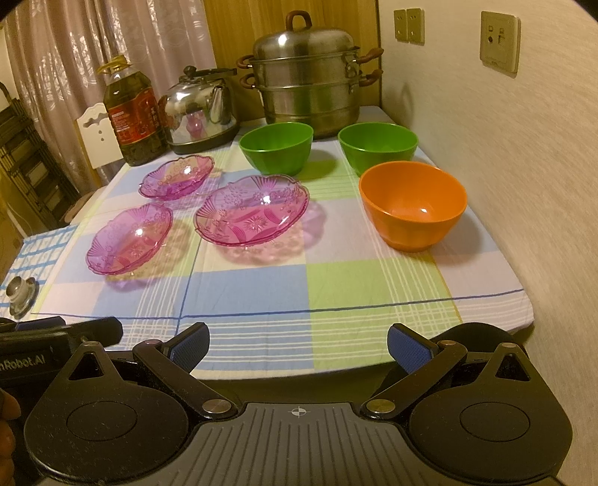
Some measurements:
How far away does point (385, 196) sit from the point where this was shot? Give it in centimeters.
I'd estimate 41.2 cm.
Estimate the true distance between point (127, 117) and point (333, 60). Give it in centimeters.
roughly 58.8 cm
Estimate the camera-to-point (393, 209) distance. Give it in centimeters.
Estimated at 41.9 cm.
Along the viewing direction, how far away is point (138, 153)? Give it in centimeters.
About 71.6 cm.
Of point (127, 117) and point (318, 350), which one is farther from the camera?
Point (127, 117) is farther.
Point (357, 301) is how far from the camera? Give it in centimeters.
33.3 cm or so.
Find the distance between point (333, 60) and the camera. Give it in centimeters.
Approximately 51.2 cm.
